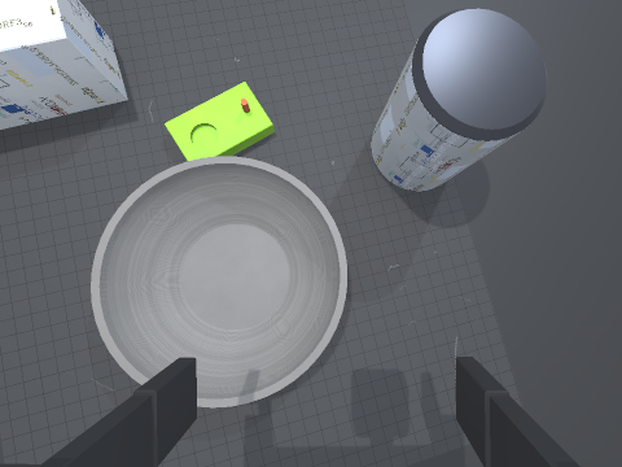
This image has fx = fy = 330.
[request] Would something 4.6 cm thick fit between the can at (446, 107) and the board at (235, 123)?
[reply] Yes.
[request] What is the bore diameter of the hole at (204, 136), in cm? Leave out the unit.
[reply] 2.0
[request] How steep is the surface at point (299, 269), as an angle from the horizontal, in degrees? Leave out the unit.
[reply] 36
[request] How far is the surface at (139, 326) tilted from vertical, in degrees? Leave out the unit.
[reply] 41
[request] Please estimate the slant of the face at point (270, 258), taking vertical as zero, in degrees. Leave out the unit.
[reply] 90
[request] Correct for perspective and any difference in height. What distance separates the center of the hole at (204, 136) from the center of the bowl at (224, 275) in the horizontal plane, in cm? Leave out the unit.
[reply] 10.6
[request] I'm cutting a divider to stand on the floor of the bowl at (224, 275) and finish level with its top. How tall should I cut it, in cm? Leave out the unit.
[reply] 3.7
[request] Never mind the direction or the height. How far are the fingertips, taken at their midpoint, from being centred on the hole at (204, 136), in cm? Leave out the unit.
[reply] 17.0
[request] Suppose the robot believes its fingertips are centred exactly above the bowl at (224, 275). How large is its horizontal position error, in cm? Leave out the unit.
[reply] 7.4
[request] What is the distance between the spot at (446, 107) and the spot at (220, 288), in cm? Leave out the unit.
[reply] 19.2
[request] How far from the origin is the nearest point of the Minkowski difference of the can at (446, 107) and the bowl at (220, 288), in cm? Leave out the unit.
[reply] 6.0
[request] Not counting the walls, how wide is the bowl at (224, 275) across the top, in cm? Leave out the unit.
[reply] 14.8
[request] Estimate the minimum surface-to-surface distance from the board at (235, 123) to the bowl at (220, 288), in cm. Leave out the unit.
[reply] 1.7
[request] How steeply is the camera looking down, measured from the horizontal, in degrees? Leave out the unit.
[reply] 83
